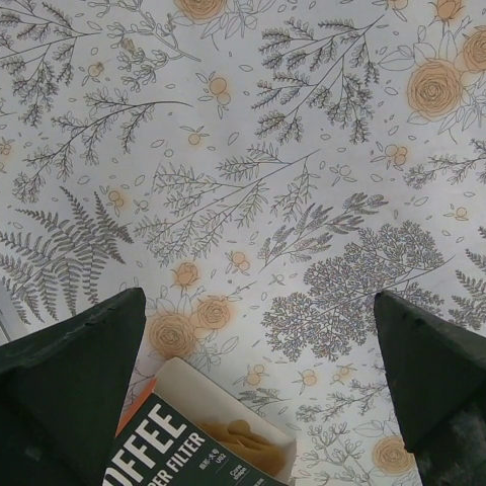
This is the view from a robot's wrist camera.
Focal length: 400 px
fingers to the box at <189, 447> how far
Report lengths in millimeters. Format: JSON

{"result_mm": 189}

